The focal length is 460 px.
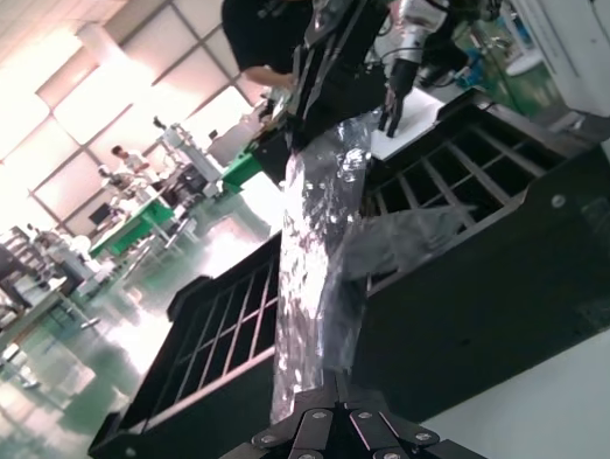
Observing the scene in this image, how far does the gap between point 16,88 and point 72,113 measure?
936 millimetres

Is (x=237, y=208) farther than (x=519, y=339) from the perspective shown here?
Yes

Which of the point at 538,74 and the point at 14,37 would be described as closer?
the point at 538,74

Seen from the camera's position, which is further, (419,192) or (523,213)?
(419,192)

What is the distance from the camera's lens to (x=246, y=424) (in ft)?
1.522

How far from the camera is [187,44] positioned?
7112mm

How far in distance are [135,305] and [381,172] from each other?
4.579m

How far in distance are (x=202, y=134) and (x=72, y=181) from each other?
2.256 m

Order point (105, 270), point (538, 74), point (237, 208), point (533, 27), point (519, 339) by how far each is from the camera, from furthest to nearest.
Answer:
point (105, 270) > point (237, 208) > point (538, 74) > point (533, 27) > point (519, 339)

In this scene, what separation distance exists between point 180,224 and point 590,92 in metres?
5.674

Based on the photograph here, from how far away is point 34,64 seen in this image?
22.658 ft

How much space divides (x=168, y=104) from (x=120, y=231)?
97.90 inches

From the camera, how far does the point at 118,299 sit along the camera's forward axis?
5.434 meters

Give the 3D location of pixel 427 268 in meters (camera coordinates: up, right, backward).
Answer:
(-0.032, 0.103, -0.385)

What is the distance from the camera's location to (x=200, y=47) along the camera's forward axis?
710.5 centimetres

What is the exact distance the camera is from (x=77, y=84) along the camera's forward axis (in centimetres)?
716.2

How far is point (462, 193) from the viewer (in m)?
0.507

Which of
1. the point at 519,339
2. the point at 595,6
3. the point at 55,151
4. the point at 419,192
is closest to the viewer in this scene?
the point at 519,339

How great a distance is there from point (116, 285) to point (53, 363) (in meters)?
1.448

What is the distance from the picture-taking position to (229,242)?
4.382 m

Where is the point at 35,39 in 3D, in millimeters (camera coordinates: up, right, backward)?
(2694, -3820, -6315)

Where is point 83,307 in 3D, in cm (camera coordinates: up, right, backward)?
(-107.7, -306.0, -630.7)

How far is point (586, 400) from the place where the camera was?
372mm
